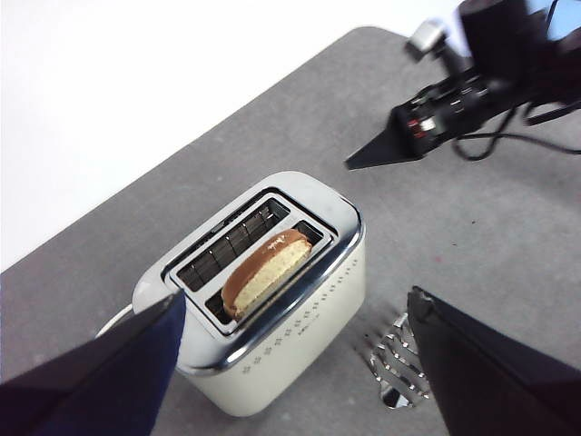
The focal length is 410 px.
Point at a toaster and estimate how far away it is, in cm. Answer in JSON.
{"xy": [290, 362], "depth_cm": 46.9}
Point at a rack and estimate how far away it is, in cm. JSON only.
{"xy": [394, 362], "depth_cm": 52.7}
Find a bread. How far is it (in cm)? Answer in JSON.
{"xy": [263, 272], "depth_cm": 41.2}
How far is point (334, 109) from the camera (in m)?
0.855
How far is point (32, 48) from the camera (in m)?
0.583
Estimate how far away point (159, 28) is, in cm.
69.6
